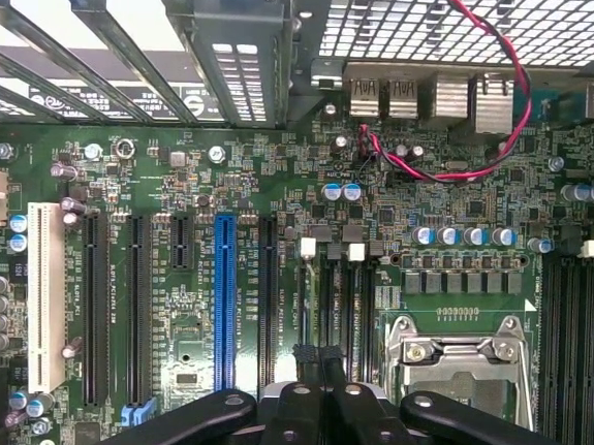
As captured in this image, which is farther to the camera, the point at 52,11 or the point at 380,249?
the point at 380,249

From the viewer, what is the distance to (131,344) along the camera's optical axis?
0.637ft

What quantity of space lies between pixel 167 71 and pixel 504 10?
107mm

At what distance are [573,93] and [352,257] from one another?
0.425 ft

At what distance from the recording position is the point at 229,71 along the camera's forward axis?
0.125 m

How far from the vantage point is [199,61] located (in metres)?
0.118

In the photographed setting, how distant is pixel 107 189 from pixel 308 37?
12.0 cm

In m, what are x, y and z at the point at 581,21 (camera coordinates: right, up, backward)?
(0.093, 0.066, -0.132)

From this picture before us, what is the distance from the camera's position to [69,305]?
0.643ft

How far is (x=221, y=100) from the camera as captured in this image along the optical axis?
0.515ft

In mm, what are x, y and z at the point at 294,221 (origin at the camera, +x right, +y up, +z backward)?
(-1, 0, -202)

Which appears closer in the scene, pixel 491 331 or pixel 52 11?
pixel 52 11

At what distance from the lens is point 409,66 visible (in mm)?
169

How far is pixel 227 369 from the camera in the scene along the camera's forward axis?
19.5 centimetres

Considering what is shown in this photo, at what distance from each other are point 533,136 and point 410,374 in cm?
13.6

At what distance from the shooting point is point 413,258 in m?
0.204

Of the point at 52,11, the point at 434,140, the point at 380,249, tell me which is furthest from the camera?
the point at 434,140

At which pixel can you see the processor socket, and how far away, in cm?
[459,354], 19.8 cm
